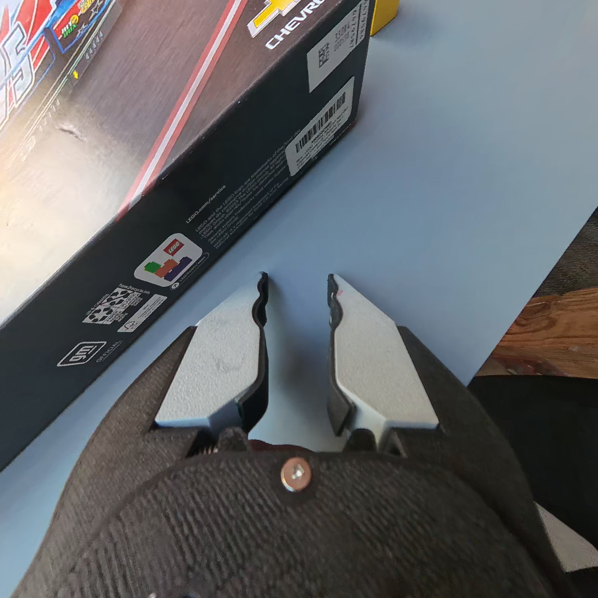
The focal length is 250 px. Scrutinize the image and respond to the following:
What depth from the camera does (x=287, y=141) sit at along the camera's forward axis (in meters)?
0.128

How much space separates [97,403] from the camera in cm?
15.2

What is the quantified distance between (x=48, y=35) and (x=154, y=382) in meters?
0.159

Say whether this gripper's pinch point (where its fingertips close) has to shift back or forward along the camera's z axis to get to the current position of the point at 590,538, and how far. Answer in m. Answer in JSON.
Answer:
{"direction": "forward", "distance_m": 0.067}

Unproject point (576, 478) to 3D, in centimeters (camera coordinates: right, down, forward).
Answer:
(24.8, 16.1, 22.4)

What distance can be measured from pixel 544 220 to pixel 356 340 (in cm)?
15.4

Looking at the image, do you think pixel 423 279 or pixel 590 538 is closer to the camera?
pixel 423 279

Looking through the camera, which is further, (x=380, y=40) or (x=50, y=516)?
(x=380, y=40)

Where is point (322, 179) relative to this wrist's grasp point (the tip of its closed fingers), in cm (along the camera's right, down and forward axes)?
(1.6, -6.4, 1.4)

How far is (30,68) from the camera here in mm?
108

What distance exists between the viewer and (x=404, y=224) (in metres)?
0.156

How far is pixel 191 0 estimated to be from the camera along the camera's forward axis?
105 mm

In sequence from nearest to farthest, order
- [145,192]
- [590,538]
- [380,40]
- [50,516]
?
1. [145,192]
2. [50,516]
3. [380,40]
4. [590,538]

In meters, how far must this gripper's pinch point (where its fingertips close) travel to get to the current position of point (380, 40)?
0.183

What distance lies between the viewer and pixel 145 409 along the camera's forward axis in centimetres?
6.5

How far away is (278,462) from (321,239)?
13.1cm

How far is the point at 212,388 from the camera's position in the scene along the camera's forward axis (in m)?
0.071

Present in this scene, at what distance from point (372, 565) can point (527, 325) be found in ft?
3.052

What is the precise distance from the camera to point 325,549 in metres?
0.041

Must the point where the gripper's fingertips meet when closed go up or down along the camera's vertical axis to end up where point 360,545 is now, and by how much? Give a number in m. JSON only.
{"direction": "down", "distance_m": 0.056}

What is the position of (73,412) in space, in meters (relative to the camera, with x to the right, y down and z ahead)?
(-0.137, 0.069, 0.152)

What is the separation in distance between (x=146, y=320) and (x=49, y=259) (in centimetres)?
6.3

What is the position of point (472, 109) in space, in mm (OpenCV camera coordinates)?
(115, -125, 166)

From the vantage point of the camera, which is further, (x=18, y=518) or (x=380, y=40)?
(x=380, y=40)

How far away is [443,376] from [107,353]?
0.545 ft

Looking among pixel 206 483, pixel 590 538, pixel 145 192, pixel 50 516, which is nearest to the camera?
pixel 206 483

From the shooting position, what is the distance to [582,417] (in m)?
0.237
